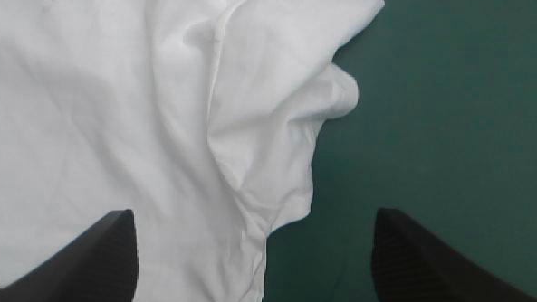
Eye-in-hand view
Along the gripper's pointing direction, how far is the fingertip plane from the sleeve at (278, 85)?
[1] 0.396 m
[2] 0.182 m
2
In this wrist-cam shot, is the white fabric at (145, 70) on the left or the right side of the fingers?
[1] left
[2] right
1
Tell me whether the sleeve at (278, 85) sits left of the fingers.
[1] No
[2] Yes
1
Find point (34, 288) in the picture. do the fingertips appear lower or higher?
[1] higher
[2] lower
1
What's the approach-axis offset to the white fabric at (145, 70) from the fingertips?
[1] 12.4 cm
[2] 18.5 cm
2
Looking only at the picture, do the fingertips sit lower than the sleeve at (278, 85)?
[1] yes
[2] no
1
